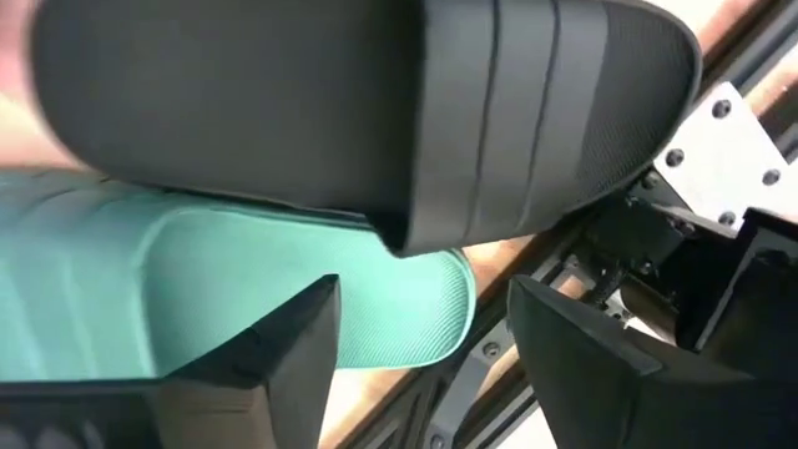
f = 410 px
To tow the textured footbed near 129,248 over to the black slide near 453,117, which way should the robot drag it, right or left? right
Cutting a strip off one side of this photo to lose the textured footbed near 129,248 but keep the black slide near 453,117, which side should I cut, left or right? left
